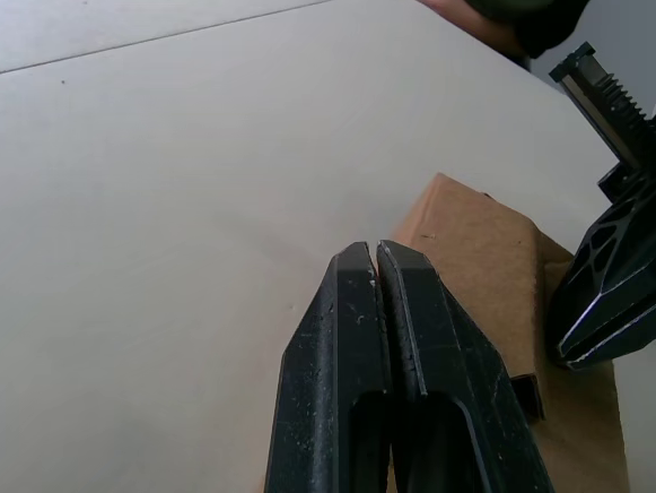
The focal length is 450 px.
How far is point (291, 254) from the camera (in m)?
0.180
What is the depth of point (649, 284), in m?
0.103
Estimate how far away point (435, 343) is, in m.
0.063
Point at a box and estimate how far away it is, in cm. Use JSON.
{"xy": [477, 251], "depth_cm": 12.1}
